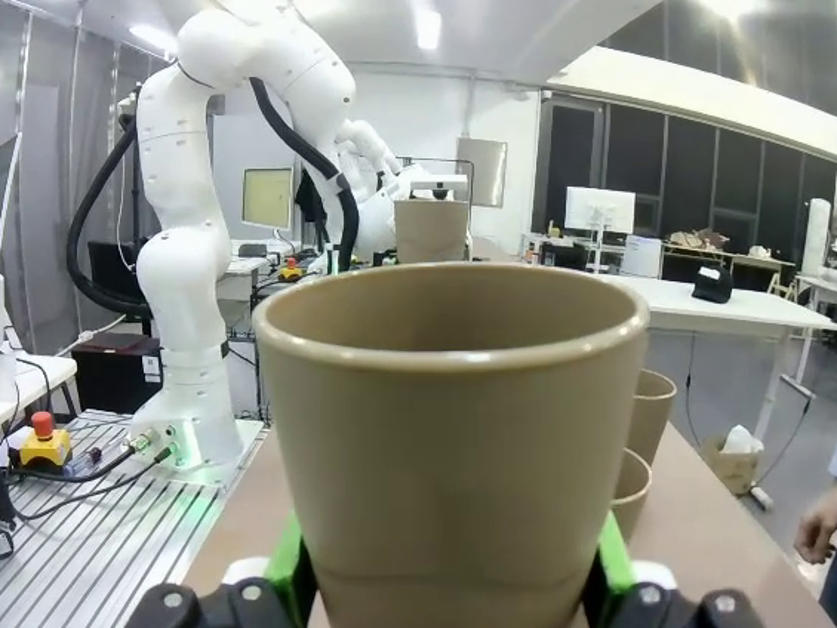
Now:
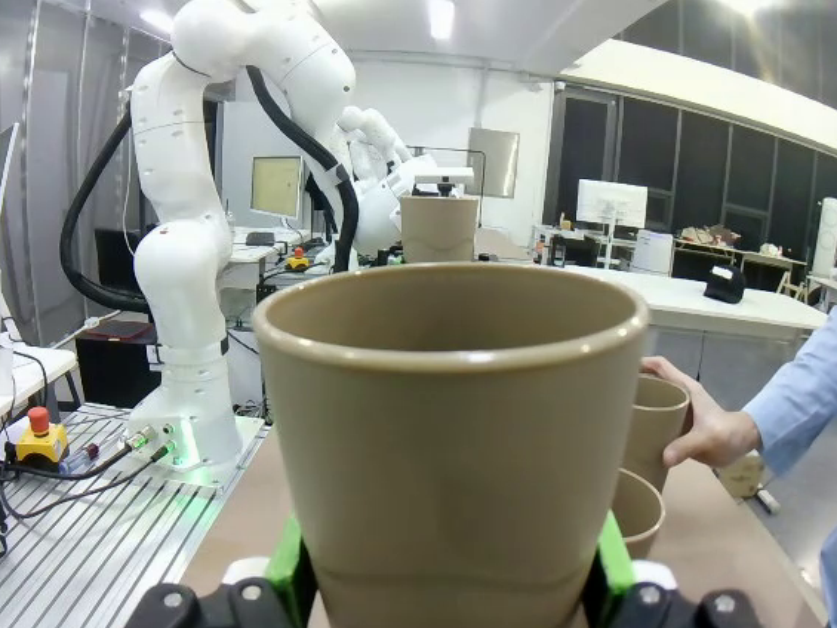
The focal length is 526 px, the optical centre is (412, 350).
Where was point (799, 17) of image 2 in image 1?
[782, 20]
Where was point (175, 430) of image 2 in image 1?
[178, 431]
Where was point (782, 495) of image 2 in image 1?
[776, 492]
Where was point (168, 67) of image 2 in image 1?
[173, 78]
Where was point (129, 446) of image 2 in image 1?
[132, 448]
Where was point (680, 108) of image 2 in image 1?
[667, 114]
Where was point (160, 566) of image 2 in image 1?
[164, 565]
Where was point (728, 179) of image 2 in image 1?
[715, 183]
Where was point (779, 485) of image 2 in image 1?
[773, 481]
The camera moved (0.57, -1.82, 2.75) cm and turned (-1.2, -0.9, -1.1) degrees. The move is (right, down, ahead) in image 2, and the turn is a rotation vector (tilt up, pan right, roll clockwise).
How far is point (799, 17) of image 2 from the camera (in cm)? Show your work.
In image 1: (782, 20)
Lens distortion: too large to triangulate
Estimated depth ≈ 439.0 cm
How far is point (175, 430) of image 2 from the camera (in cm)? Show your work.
In image 1: (178, 431)
Lens distortion: too large to triangulate
Estimated depth ≈ 78.0 cm
